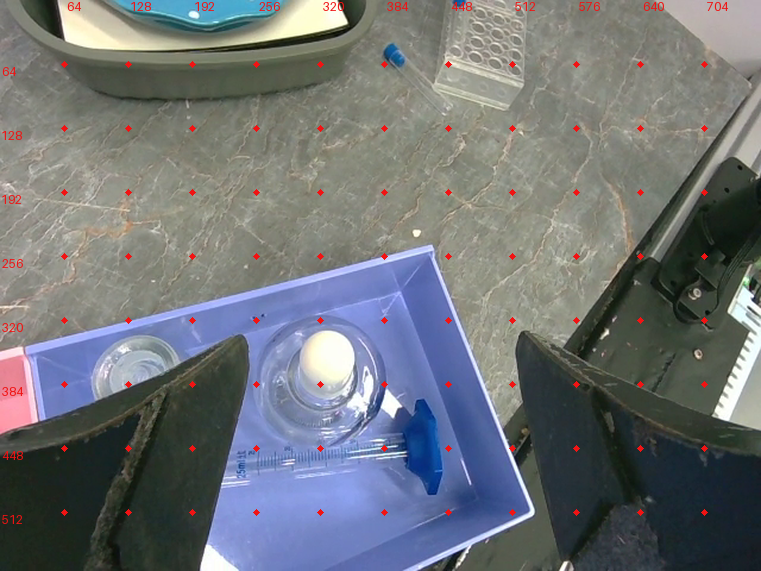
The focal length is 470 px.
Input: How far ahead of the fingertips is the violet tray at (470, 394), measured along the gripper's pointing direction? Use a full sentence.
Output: Along where the gripper points, the separation between its tips and the violet tray at (470, 394) is 5.3 centimetres.
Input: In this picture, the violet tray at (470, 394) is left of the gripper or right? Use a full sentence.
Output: To bring the tool in line with the violet tray at (470, 394), nudge it right.
